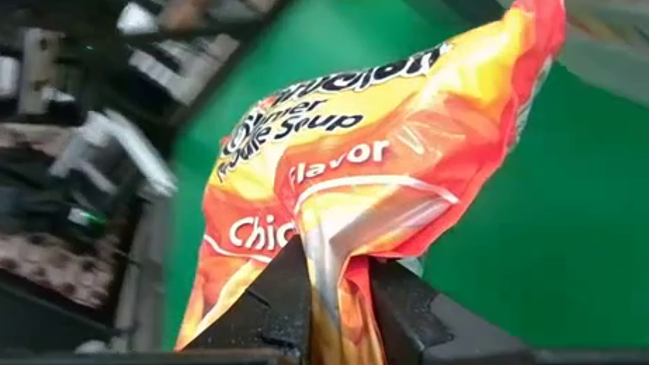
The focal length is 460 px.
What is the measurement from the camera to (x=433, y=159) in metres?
0.080

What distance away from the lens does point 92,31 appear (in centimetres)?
21.0

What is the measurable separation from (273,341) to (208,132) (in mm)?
581

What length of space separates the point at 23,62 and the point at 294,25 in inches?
16.00

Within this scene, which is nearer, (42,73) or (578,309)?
(578,309)

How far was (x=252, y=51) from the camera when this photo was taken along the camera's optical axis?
658 mm

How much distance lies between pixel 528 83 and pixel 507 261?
0.141m

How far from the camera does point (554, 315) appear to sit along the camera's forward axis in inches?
7.37

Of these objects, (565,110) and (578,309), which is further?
(565,110)

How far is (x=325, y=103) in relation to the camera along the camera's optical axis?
109 millimetres

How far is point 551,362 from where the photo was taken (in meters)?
0.037

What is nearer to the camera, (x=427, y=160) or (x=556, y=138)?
(x=427, y=160)

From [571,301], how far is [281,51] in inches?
18.04

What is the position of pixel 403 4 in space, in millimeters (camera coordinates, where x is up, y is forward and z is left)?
(151, 395, -67)

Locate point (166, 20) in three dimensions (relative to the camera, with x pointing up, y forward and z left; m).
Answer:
(0.224, 0.618, 0.218)

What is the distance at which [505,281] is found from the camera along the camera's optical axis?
209 mm

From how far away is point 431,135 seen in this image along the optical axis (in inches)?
3.27

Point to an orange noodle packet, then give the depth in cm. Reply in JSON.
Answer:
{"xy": [367, 198], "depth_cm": 8.1}
